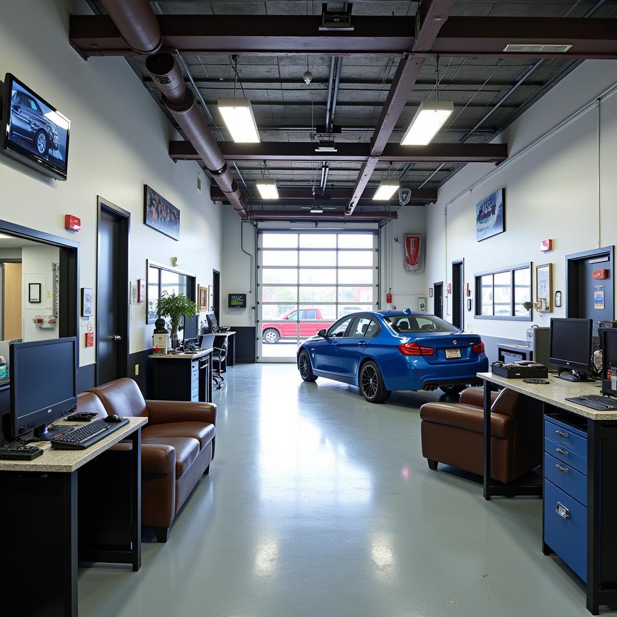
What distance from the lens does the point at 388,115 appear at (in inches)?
223

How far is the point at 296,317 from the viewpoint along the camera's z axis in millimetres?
12633

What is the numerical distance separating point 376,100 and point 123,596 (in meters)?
6.65

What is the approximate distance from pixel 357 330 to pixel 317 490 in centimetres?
397

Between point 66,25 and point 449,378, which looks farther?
point 449,378

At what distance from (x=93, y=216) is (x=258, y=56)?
2.85 meters

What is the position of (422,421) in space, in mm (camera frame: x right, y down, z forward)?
(992, 987, 3842)

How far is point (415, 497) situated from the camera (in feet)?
10.8

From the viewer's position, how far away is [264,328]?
12.6 metres

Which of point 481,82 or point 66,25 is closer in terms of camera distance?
point 66,25

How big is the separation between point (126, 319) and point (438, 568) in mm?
4222

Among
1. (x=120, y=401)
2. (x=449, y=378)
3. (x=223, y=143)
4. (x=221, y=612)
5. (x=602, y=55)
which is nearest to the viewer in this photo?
(x=221, y=612)

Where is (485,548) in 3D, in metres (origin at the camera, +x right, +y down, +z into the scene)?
(1.04, 1.41, 2.59)

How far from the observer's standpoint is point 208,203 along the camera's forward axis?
1030 centimetres

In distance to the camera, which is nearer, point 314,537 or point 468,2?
point 314,537

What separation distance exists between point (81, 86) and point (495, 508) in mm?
4977

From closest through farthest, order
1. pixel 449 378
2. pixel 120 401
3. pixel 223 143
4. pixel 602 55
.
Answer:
pixel 120 401 < pixel 602 55 < pixel 449 378 < pixel 223 143

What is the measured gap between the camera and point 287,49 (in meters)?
4.11

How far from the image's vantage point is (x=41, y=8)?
340 centimetres

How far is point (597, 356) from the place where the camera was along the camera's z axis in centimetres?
327

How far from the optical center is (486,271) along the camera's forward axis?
27.6 feet

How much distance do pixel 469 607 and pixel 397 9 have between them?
5147mm

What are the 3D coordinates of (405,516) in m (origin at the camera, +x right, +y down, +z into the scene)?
(0.66, 1.41, 2.99)
